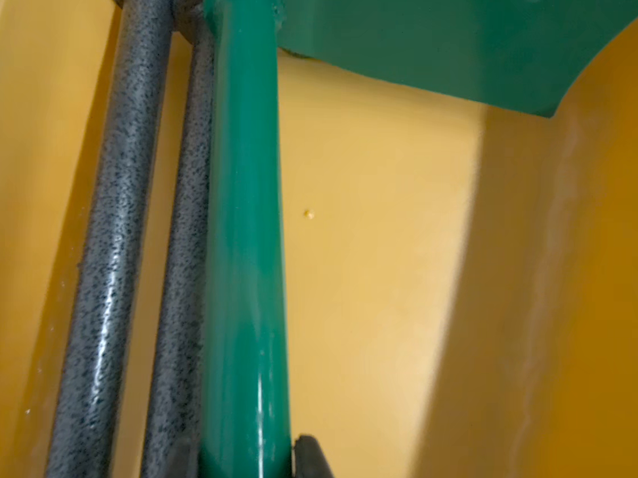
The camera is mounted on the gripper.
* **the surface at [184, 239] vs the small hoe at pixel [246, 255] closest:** The small hoe at pixel [246, 255].
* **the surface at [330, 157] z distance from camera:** 18.6 centimeters.
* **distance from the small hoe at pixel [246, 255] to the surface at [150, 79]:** 9.6 centimeters.
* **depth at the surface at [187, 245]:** 13.1 centimeters.
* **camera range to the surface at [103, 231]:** 12.7 centimeters.
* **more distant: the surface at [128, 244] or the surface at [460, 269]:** The surface at [460, 269].
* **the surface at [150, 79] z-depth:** 14.5 centimeters.
